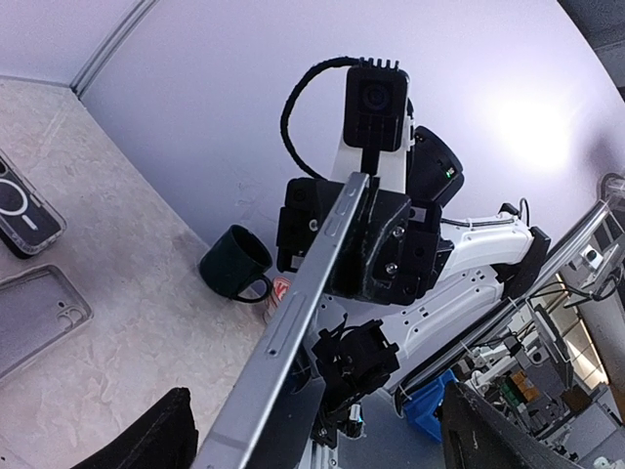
* **pixel (584, 417) depth from viewpoint:** 239cm.
* **deeper object, the ringed phone @ (23, 210) vs the green mug @ (239, 264):** The green mug.
* **camera-to-pixel (436, 330) distance:** 48cm.
* **viewer distance to pixel (104, 443):** 21cm.
* **camera range to pixel (557, 349):** 56cm.
